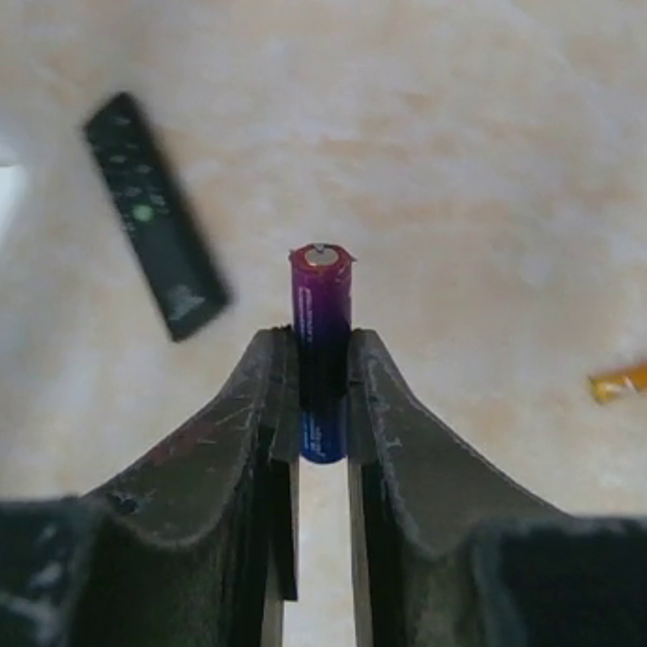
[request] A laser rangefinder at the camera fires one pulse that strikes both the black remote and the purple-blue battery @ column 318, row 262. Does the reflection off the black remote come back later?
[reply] yes
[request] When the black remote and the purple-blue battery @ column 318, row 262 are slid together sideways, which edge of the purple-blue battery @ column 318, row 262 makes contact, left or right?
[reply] left
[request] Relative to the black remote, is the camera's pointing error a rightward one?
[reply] yes
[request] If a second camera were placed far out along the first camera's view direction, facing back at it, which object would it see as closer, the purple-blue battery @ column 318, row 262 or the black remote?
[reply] the black remote
